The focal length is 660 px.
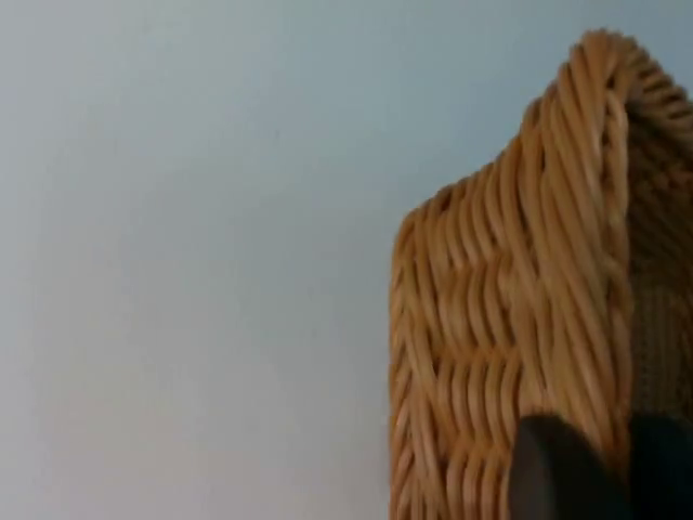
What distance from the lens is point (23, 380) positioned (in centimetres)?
19.7

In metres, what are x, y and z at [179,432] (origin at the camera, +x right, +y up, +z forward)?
(-0.056, -0.053, 0.218)

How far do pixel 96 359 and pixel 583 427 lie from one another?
0.497 feet

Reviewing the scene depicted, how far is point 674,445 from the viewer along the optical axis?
0.350 ft

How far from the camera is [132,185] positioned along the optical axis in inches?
8.63

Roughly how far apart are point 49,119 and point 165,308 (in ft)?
0.225

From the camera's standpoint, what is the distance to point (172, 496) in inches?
8.43

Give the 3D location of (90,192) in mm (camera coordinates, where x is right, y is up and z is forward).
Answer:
(-83, 25, 212)

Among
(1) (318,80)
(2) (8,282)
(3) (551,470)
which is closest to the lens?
(3) (551,470)

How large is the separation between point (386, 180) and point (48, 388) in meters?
0.147

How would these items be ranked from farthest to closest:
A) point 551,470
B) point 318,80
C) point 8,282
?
point 318,80
point 8,282
point 551,470

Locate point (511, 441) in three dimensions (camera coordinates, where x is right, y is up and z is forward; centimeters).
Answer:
(3.2, -3.3, 13.1)

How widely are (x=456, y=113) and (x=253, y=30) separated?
0.328 ft

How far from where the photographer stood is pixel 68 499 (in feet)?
0.654

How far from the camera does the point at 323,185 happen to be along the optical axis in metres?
0.257

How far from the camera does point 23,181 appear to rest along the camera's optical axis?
202 mm

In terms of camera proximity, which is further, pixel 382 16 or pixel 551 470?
pixel 382 16

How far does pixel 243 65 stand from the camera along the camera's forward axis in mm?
245

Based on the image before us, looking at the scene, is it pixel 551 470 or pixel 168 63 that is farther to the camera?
pixel 168 63

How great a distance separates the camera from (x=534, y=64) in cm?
33.4

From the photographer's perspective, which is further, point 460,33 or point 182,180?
point 460,33

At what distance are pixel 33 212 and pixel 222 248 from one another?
0.198 ft

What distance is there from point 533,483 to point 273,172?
169 mm
